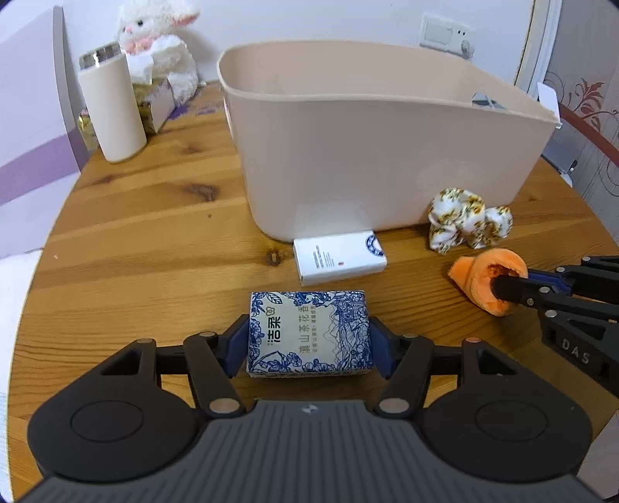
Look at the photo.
Q: Depth of the spot at pixel [405, 316] from the viewer in cm?
A: 18.2 centimeters
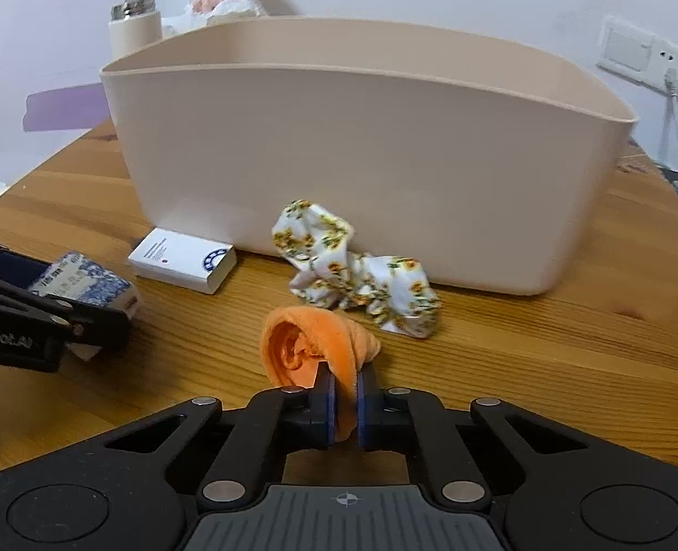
Q: Depth of the spot at pixel [89, 450] from the viewer in cm?
A: 6.1 centimeters
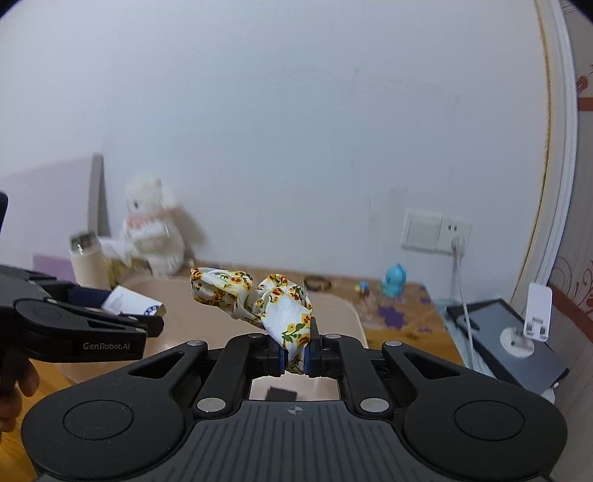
Q: Depth of the spot at pixel [106, 223] from the viewer in cm?
A: 65.8 centimeters
